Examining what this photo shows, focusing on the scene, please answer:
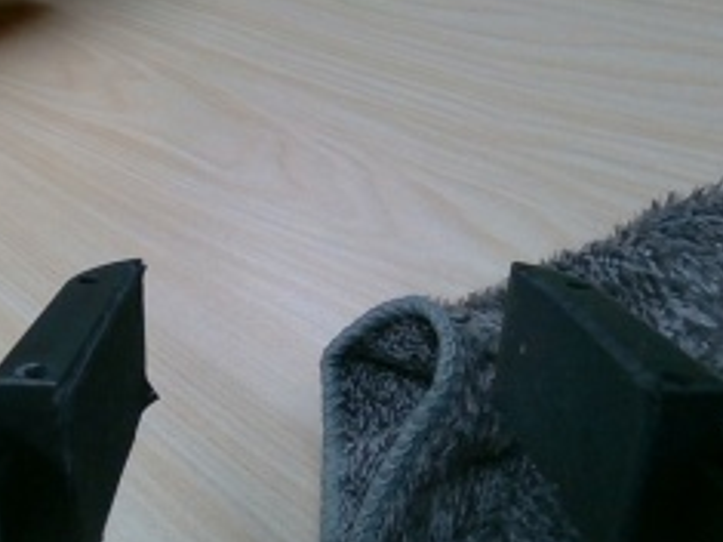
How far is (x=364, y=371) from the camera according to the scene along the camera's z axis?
0.17m

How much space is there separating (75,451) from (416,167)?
0.19m

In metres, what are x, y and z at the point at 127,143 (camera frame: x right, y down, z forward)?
(-0.096, -0.053, 0.263)

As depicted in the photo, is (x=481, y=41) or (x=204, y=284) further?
(x=481, y=41)

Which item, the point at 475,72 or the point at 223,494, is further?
the point at 475,72

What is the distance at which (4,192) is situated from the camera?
24.8 centimetres

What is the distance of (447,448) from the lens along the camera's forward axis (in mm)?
140

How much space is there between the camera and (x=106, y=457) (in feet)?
0.25

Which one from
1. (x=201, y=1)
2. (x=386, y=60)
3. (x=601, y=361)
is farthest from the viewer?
(x=201, y=1)

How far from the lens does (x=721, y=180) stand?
22.3cm

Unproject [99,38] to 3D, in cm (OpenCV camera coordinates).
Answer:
(-13.4, -12.0, 32.6)

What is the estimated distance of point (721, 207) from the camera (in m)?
0.16

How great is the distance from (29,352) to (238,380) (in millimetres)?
117

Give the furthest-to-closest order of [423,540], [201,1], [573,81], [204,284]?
1. [201,1]
2. [573,81]
3. [204,284]
4. [423,540]

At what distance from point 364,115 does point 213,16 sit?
4.85 inches

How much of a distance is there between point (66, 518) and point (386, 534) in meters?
0.08

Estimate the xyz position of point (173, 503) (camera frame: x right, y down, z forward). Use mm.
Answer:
(-46, 57, 160)

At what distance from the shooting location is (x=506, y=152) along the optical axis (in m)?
0.24

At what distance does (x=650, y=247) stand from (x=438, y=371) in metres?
0.06

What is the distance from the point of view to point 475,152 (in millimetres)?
242

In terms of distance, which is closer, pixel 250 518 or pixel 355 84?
pixel 250 518

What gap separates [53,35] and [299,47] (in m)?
0.14

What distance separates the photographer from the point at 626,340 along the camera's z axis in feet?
0.26
